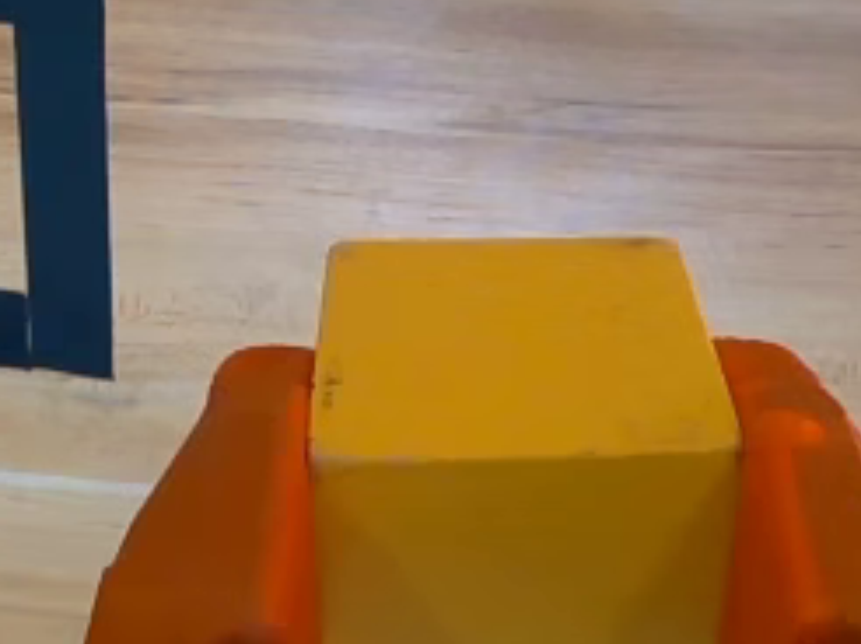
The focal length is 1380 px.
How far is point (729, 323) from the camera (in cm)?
30.9
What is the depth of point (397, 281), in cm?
14.6
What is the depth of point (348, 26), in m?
0.289
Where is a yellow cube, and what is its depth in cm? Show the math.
Location: (530, 446)
Edges: (317, 489), (736, 483)
Size in the image = √((736 − 317)² + (489 − 483)²) = 419 px
Actual size ≈ 3.9 cm
Depth = focal length × actual size / size in the image = 1380 × 3.9 / 419 = 12.8 cm
